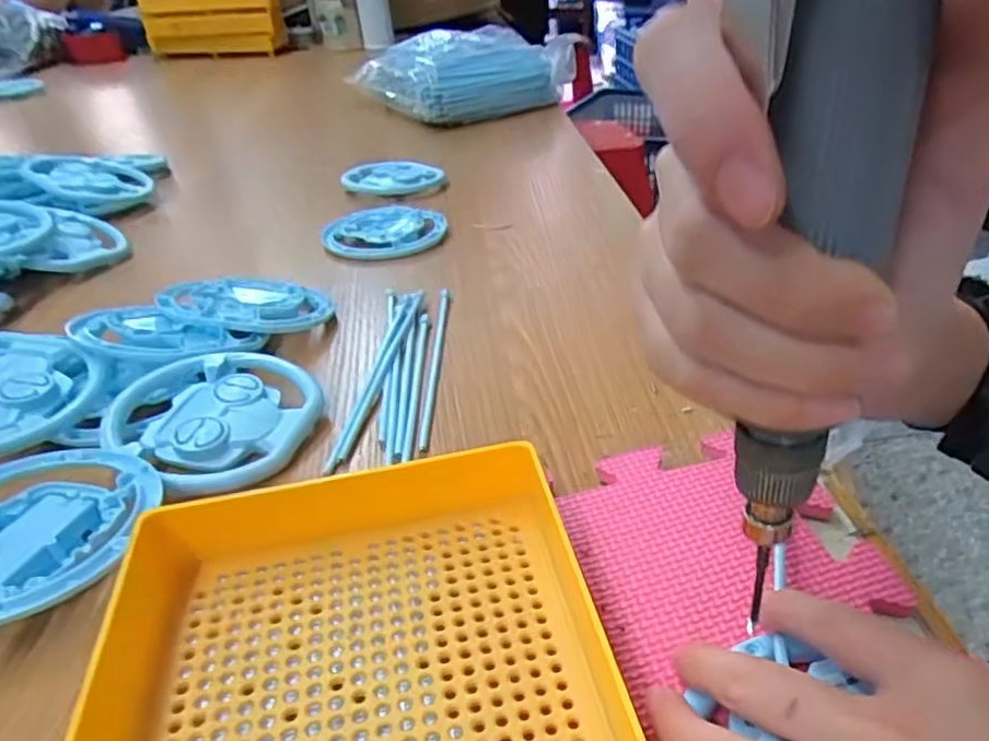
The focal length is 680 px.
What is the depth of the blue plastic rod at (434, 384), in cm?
42.4
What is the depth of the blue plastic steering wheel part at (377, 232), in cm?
58.7
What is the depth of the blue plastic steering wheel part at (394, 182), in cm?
69.5
